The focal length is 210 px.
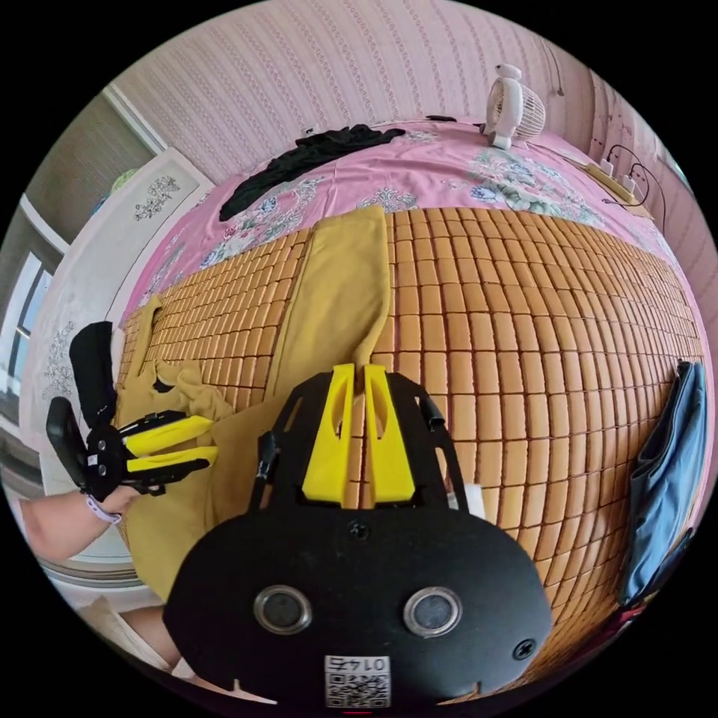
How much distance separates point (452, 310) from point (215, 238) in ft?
2.22

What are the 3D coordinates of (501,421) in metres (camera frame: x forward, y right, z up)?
(0.157, 0.126, -0.050)

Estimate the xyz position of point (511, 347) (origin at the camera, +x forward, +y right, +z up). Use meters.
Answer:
(0.174, 0.151, 0.017)

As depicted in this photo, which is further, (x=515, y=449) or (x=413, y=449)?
(x=515, y=449)

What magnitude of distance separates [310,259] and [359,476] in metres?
0.28

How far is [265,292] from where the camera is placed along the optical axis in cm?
29.4

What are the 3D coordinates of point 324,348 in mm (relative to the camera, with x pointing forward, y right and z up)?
(226, -37, 18)

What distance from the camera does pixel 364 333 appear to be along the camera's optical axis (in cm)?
21.7

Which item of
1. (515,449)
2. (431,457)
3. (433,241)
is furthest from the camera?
(433,241)

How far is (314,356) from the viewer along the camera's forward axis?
0.741 feet

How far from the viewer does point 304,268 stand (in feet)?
0.90

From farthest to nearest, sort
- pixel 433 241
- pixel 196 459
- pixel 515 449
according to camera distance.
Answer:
pixel 433 241 > pixel 196 459 > pixel 515 449

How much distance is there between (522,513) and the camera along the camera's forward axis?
0.12 metres

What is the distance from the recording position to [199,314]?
34.8cm

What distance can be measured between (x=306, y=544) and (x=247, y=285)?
37.9 cm

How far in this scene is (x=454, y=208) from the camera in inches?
10.05

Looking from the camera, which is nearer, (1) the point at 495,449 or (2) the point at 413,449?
(2) the point at 413,449

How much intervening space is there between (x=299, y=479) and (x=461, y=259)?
274 mm

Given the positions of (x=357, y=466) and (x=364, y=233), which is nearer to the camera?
(x=357, y=466)

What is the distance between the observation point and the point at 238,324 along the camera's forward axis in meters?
0.29

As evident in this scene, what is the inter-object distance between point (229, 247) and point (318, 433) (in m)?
0.55

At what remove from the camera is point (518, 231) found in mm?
212

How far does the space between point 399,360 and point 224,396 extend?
0.23m
